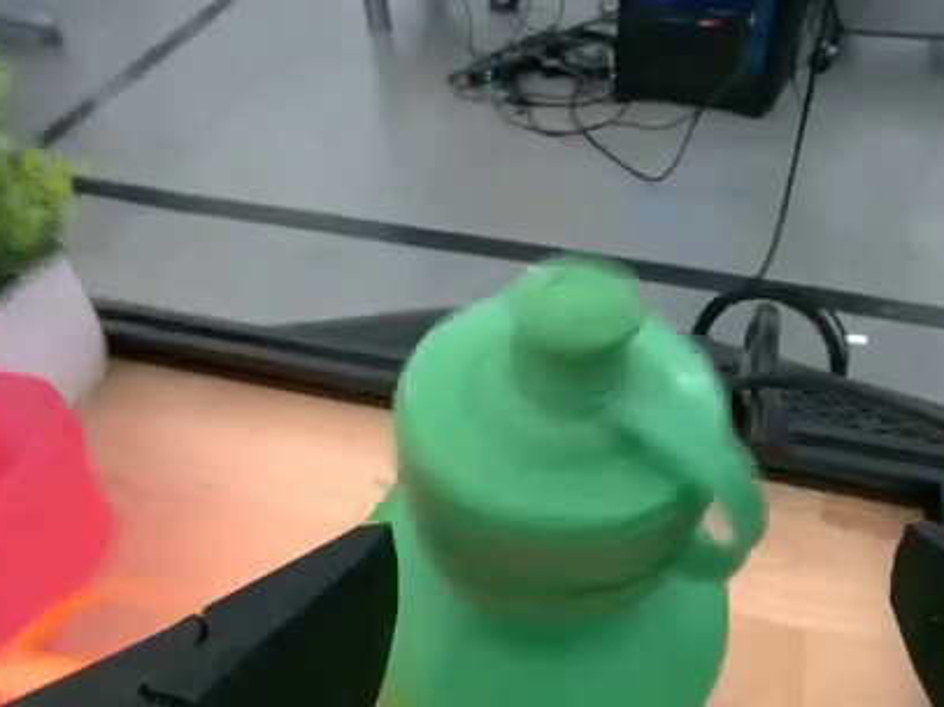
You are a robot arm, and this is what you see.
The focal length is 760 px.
Operator: Determine, in the wrist camera frame, whether the TCP must shift up or down to point straight at the green bottle.
Robot: up
Operator: Which side of the fingers is the green bottle on, and how far over in mm? Positive means right.
Robot: -10
Operator: Checking: how far is the green bottle from my camera right now in mm?
Robot: 114
